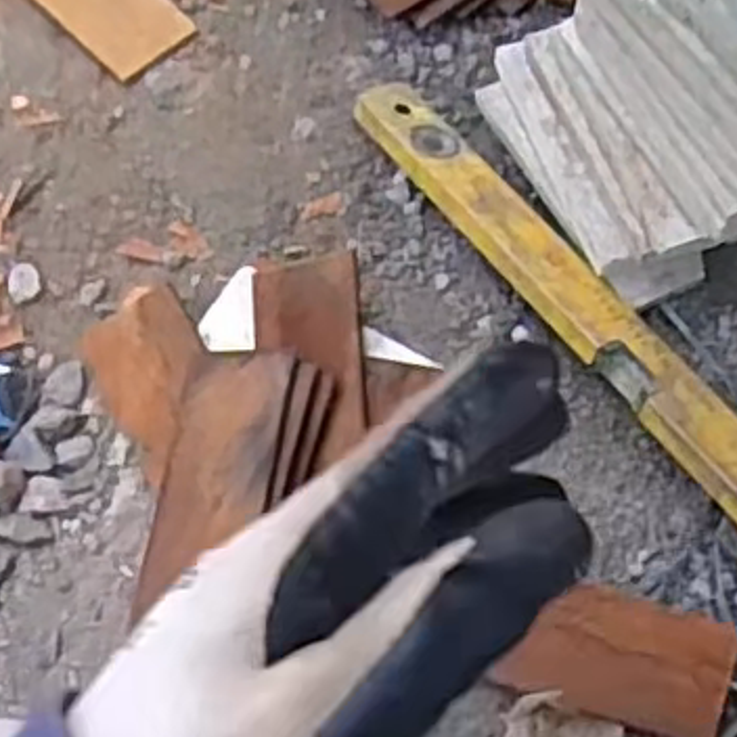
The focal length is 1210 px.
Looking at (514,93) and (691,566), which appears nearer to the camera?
(691,566)

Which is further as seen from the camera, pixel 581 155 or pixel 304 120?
pixel 304 120

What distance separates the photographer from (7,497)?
2.837 feet

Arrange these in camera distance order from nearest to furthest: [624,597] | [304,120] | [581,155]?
[624,597] → [581,155] → [304,120]

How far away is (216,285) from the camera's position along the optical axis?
3.029ft

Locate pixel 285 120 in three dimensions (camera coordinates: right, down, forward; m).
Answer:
(-0.064, -0.198, 0.993)

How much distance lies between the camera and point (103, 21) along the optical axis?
104.8 cm

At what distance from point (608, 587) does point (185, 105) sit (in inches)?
20.68

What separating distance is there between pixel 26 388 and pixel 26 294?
3.16 inches

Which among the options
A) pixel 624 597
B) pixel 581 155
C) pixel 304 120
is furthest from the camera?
pixel 304 120

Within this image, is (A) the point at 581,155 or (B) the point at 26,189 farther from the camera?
(B) the point at 26,189

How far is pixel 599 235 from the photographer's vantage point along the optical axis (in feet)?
2.78

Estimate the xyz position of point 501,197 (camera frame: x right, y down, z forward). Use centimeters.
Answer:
(9.7, -12.3, 87.6)

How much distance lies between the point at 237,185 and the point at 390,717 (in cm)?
78.4

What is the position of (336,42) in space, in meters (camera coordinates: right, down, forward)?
(-0.025, -0.268, 1.022)

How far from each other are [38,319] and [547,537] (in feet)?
2.52

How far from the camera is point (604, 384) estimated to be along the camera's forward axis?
32.88 inches

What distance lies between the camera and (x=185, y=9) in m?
1.05

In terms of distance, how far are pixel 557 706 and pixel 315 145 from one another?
480 mm

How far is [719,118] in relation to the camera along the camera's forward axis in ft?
2.45

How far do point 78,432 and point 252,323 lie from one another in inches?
5.76

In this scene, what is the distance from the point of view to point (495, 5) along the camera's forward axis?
1004mm

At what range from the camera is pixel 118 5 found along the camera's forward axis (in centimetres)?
105.4
